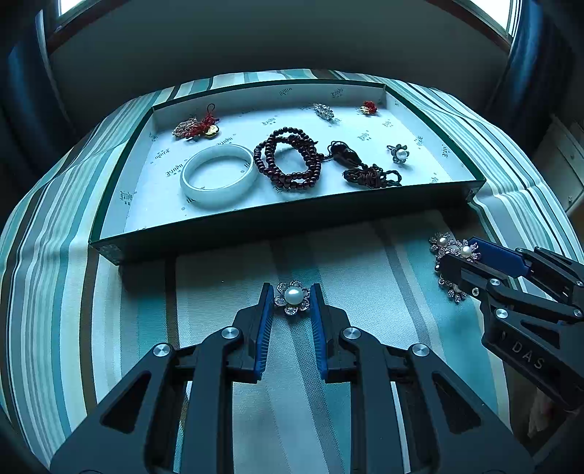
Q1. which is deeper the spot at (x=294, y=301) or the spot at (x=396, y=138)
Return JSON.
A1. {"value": "spot at (x=396, y=138)"}

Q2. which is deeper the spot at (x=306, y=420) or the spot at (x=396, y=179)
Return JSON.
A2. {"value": "spot at (x=396, y=179)"}

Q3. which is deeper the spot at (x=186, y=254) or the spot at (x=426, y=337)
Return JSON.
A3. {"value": "spot at (x=186, y=254)"}

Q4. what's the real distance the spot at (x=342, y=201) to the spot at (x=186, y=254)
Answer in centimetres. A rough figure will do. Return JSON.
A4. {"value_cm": 11}

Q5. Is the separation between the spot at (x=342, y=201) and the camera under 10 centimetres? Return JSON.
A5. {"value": false}

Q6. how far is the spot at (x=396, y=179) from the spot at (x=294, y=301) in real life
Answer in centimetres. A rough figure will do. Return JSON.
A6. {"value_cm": 15}

